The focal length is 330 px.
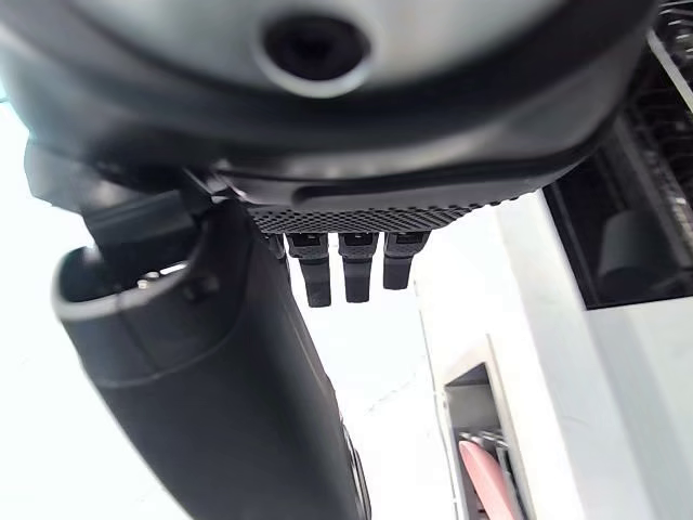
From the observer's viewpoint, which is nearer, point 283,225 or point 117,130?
point 117,130

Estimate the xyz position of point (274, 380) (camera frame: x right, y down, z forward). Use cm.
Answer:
(-1.4, 2.1, 6.2)

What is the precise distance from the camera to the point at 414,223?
89 mm

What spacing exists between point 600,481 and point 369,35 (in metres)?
0.255

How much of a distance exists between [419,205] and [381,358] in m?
0.648

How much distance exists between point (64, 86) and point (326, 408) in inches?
2.93

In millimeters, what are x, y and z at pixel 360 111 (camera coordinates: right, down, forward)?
(2, -24, 48)

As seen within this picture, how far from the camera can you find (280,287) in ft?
0.224

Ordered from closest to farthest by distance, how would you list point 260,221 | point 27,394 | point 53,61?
point 53,61
point 260,221
point 27,394

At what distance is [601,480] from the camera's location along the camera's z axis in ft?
0.614

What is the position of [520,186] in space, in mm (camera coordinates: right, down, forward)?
(34, -16, 63)

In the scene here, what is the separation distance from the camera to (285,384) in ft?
0.210

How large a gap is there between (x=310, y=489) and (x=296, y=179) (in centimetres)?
6.5

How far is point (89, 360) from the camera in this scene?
0.051 metres

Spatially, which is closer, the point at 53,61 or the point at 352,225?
the point at 53,61

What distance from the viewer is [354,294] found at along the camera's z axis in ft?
0.618

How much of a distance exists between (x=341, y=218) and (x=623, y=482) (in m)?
0.230

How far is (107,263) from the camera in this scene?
0.054 m

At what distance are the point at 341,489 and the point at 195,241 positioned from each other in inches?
2.73

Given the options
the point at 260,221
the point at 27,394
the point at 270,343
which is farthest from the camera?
the point at 27,394

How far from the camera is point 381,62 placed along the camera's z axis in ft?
0.143

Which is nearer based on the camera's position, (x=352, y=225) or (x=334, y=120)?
(x=334, y=120)

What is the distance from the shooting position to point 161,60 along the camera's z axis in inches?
1.65
